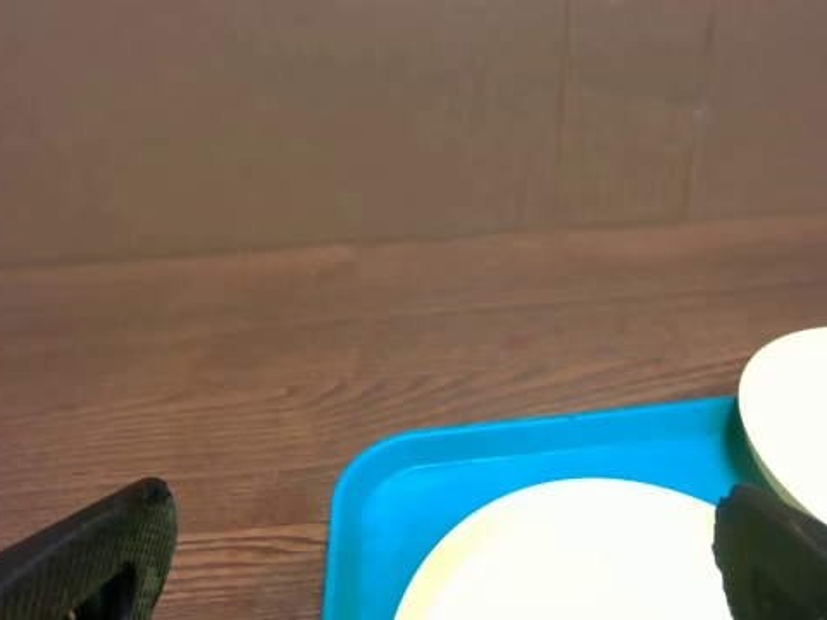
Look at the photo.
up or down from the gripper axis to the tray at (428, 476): down
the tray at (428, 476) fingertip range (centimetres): 23
